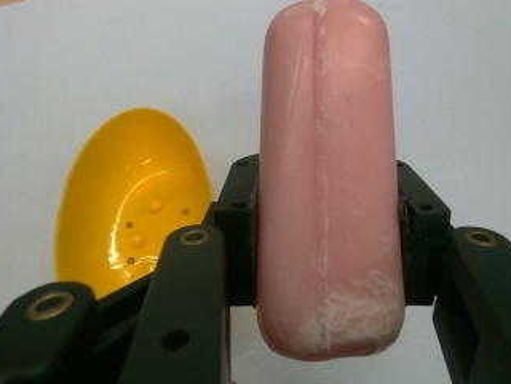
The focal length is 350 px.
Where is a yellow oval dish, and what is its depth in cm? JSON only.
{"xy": [128, 200], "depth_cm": 19.5}
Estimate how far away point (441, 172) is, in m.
0.249
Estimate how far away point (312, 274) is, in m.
0.074
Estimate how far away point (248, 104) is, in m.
0.261
